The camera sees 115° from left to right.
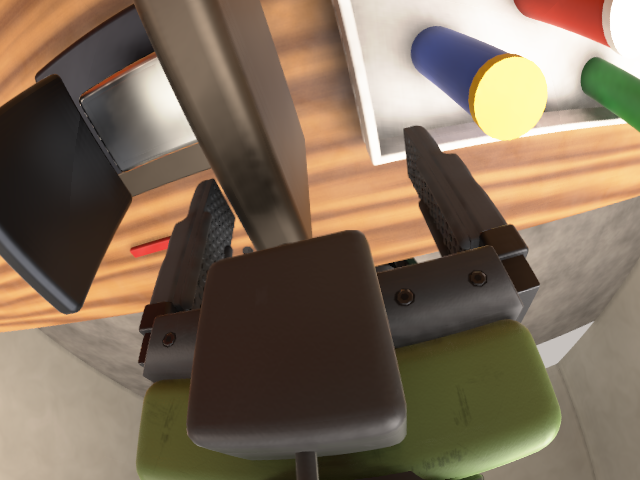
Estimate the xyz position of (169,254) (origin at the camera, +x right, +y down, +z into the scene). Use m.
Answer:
(-0.060, 0.006, 0.117)

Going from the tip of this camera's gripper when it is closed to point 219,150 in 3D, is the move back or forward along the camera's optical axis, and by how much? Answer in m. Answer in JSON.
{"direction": "back", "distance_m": 0.054}

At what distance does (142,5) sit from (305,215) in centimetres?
11.0

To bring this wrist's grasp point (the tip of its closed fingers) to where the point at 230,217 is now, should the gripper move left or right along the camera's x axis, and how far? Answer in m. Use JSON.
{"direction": "left", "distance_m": 0.043}

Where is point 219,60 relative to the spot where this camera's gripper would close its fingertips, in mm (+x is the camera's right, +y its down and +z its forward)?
(-26, -20, -74)

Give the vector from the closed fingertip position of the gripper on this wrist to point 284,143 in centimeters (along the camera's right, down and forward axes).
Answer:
(-1.2, -1.0, -2.0)

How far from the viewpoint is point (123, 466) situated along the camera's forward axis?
251.0 cm

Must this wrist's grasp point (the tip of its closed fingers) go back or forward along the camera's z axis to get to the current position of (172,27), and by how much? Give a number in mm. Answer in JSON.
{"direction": "back", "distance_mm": 84}

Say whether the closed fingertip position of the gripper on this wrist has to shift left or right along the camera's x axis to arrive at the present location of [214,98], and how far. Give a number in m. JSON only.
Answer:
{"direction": "left", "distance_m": 0.029}

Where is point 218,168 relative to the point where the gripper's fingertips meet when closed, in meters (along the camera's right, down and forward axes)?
(-0.032, 0.007, -0.048)

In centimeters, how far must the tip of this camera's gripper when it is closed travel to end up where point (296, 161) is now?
1.2

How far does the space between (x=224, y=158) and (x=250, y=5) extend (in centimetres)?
8.6

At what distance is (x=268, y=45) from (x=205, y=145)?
0.301 feet

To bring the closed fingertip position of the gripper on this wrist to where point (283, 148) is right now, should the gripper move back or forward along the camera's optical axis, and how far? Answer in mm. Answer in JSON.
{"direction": "back", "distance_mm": 25}

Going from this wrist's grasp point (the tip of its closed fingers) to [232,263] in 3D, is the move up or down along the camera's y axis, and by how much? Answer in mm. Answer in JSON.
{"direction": "down", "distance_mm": 37}

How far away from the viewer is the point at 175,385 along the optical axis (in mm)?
66

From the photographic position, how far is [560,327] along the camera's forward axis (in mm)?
2838

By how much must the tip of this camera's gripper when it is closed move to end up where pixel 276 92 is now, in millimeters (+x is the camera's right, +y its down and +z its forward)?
(-18, -40, -11)

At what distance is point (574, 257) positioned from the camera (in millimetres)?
1906

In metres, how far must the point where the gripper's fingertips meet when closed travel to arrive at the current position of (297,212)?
0.032
